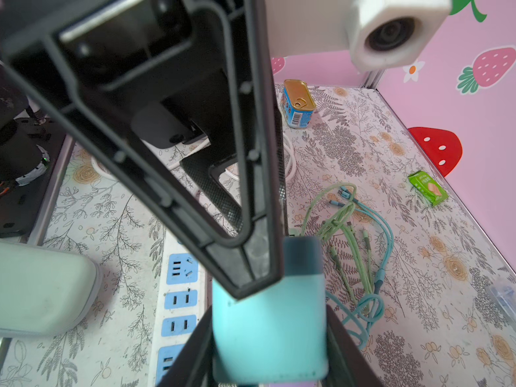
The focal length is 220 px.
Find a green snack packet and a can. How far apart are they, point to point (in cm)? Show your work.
Green snack packet: pixel (424, 183), depth ≈ 45.2 cm
Can: pixel (297, 102), depth ≈ 46.4 cm
Offset in the image plane ≈ 30.3 cm
Depth offset = 46.4 - 45.2 = 1.2 cm
Distance = sqrt(offset in the image plane^2 + depth offset^2) = sqrt(30.3^2 + 1.2^2) = 30.3 cm
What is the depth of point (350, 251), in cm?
35.4
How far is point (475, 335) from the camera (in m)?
0.317
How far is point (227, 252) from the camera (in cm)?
6.0
